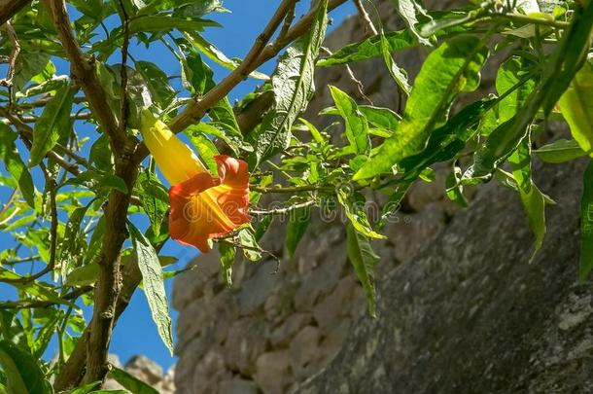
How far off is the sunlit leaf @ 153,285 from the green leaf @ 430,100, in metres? 0.44
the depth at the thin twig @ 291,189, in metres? 1.48
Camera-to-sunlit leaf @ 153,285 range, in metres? 1.36
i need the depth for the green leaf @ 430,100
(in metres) 1.03
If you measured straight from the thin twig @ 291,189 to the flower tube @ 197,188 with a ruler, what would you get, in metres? 0.20
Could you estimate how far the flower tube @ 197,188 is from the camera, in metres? 1.30
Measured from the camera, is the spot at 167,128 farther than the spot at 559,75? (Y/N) Y
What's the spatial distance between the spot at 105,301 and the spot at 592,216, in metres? 0.51
